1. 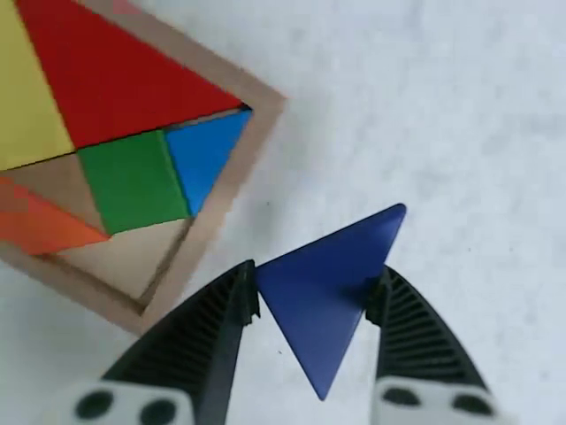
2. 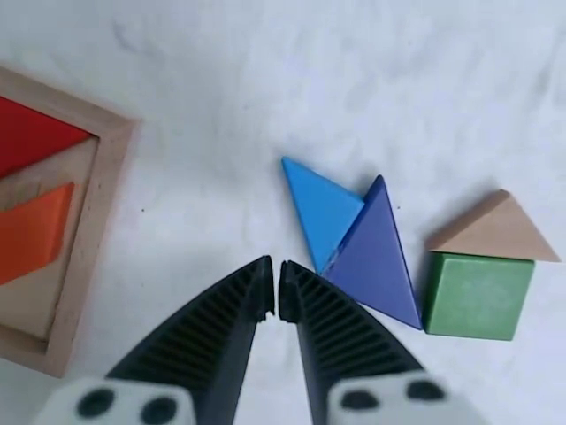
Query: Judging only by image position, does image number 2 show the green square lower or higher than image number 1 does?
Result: Lower.
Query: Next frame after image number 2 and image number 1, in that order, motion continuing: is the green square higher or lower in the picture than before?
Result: Higher.
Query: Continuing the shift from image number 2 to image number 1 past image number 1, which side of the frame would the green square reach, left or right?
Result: Left.
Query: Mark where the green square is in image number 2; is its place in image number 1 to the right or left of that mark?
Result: Left.
